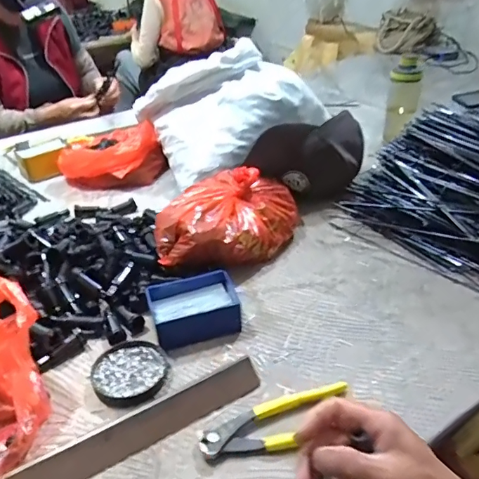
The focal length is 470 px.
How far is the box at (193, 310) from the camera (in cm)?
59.4
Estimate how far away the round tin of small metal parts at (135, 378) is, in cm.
53.2
